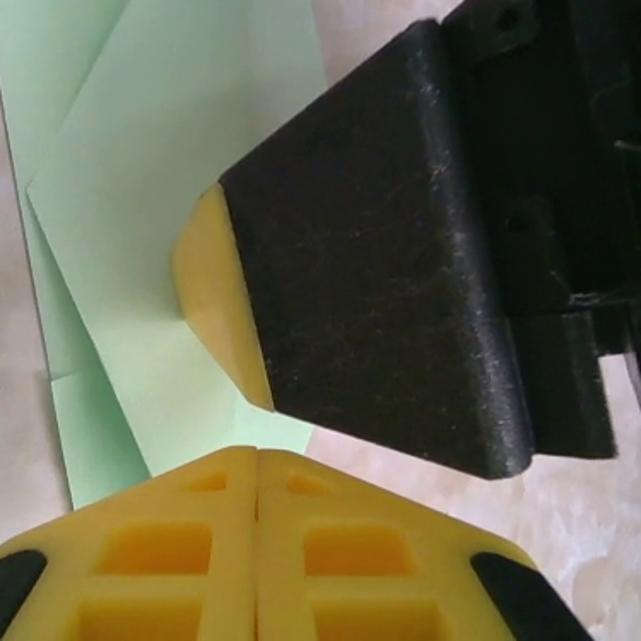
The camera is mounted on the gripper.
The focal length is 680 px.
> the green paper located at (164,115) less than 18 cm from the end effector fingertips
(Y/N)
Y
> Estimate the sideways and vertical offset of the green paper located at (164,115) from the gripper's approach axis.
2.1 cm left, 3.1 cm up
